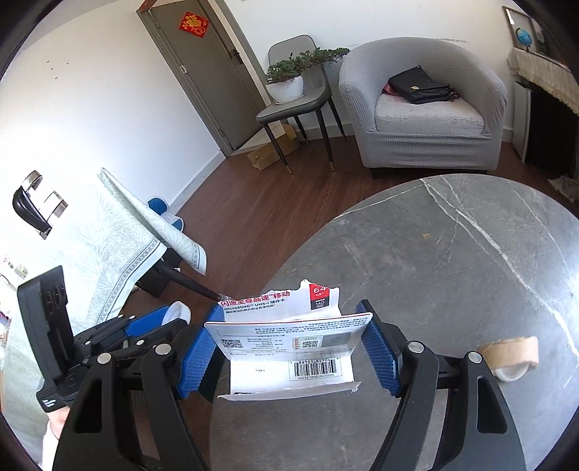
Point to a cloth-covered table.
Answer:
(91, 254)

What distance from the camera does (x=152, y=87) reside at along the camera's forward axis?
131.4 cm

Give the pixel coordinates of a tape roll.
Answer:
(508, 353)

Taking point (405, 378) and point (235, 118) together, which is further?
point (235, 118)

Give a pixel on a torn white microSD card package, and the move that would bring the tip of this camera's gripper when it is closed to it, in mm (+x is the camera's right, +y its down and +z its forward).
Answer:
[290, 341], offset (-1, 9, -32)

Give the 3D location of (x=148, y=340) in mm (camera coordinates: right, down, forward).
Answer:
(-115, 79, 144)

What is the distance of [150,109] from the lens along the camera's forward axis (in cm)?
138.0

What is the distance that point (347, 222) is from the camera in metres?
0.232

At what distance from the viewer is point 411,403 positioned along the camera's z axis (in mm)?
45

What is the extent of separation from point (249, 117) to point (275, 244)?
75.83 inches

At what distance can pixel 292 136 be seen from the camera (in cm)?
154.2

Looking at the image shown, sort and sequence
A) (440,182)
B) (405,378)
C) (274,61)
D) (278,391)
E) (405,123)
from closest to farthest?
(405,378) < (278,391) < (440,182) < (405,123) < (274,61)

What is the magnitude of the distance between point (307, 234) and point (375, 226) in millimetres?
773

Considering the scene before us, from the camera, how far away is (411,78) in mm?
753

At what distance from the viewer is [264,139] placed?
205.4cm

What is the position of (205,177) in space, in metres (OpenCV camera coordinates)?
(-0.819, -0.653, 2.013)

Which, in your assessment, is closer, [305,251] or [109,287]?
[305,251]

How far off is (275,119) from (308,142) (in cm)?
55.0

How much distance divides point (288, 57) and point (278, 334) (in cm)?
153.0

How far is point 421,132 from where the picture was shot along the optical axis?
67.3 centimetres
